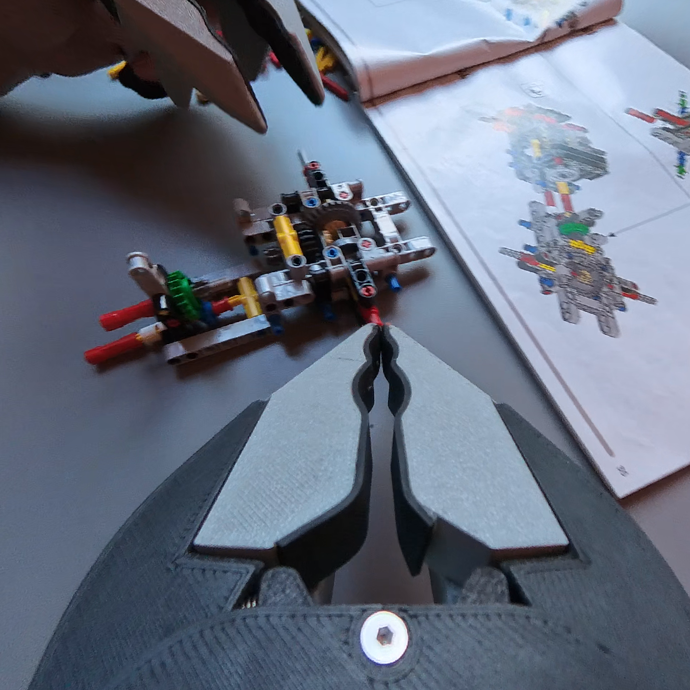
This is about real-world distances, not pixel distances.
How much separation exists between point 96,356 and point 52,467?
0.050 meters

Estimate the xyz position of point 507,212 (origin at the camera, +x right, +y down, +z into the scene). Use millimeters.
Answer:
(87, -69, 204)

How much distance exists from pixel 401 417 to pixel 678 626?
0.059m

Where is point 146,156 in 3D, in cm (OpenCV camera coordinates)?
(-12.0, -11.5, 26.6)

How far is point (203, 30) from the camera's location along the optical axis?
0.167 m

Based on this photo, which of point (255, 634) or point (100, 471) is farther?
point (100, 471)

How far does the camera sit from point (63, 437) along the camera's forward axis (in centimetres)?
18.5

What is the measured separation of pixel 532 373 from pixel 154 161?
0.253m

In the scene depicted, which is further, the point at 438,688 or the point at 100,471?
the point at 100,471

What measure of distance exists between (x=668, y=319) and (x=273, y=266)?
7.33 inches

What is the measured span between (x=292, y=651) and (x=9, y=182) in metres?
0.326

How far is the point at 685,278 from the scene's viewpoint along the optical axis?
173mm

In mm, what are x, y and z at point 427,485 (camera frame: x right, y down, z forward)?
(16, 27, 72)

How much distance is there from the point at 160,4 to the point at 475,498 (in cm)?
20.5

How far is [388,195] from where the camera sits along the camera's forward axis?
206 mm

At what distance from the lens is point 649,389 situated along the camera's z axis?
15.3 cm

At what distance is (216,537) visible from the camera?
66 millimetres

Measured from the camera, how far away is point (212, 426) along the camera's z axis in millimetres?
177

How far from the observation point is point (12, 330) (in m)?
0.216

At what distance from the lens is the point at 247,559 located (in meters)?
0.063
